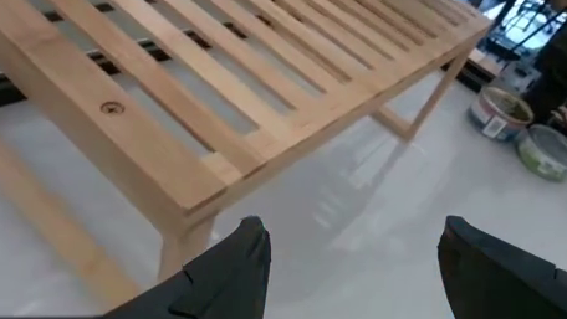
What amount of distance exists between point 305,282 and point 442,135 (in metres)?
0.32

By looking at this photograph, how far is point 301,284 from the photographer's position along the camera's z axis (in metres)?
0.33

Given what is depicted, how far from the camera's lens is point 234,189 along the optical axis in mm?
156

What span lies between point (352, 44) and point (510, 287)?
8.22 inches

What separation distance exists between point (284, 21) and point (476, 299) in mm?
204

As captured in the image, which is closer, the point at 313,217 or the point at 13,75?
the point at 13,75

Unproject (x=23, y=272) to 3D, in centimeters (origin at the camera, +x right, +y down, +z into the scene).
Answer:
(-17.1, 7.5, 27.6)

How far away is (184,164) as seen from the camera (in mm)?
153

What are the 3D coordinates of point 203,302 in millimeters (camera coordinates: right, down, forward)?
(-12, 22, 64)

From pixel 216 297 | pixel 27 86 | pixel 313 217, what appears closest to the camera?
pixel 216 297

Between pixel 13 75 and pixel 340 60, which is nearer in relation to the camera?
pixel 13 75

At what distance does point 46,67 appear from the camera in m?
0.16

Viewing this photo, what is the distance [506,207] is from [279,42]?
1.272 feet

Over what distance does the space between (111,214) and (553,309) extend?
32.0cm

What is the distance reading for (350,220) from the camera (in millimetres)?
388

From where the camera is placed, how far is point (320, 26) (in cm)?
25.5

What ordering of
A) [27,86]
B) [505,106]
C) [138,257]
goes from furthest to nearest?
[505,106]
[138,257]
[27,86]

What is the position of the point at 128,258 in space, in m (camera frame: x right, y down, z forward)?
(-0.113, 0.073, 0.303)

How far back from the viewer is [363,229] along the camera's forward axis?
0.39 m

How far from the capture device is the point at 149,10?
0.684ft

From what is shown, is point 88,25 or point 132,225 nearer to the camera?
point 88,25

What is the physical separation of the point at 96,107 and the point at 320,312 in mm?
231

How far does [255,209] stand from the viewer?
366mm
